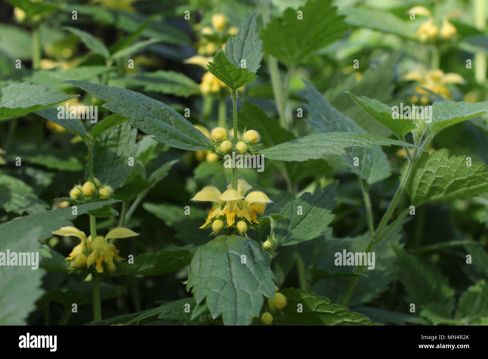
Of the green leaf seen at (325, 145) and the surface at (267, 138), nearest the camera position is the green leaf seen at (325, 145).
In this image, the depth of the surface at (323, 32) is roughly 0.398 meters.
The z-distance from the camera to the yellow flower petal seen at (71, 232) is 0.315 meters.
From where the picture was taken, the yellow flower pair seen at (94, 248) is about 0.310 meters away.
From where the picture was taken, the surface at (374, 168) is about 0.347 meters away.
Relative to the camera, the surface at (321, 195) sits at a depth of 0.309 meters.
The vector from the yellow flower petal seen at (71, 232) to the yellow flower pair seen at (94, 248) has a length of 0.014 meters.
